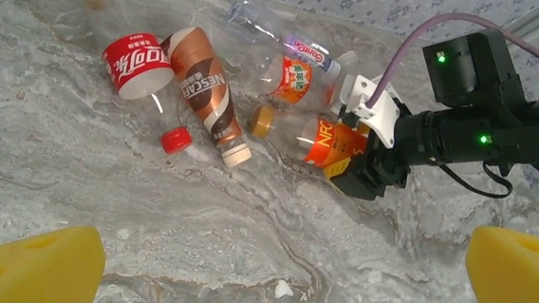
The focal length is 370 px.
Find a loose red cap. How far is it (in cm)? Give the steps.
Position in the image: (175, 140)
Edges: (163, 146), (190, 135)
Apparent size = √((190 − 163)² + (146 − 135)²) = 29 px
Physical size ≈ 2.9 cm
Distance from the camera = focal length × physical size / apparent size = 370 × 2.9 / 29 = 37.0 cm
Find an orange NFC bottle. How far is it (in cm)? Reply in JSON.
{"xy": [326, 141], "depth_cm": 45.2}
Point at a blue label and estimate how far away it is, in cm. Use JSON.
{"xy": [303, 50], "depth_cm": 51.8}
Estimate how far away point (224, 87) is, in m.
0.425
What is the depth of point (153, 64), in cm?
38.6
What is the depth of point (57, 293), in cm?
7.6
